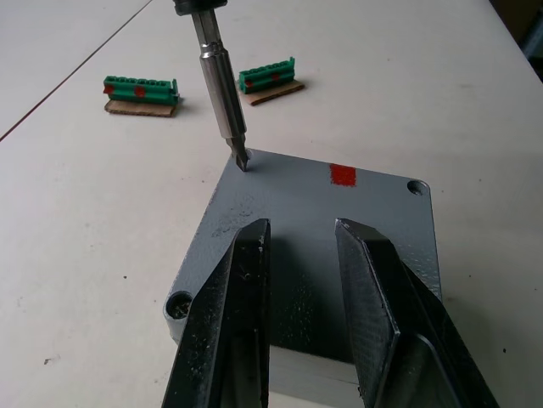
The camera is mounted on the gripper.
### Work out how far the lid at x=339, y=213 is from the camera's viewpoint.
Its depth is about 0.111 m.

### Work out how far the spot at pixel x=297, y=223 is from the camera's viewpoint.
Its depth is about 0.109 m.

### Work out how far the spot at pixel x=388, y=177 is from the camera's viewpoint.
Its depth is about 0.124 m.

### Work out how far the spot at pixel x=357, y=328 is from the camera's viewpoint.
Its depth is about 0.076 m.

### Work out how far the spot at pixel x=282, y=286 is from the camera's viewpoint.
Its depth is about 0.093 m.

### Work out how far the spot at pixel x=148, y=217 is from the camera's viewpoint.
Its depth is about 0.174 m.

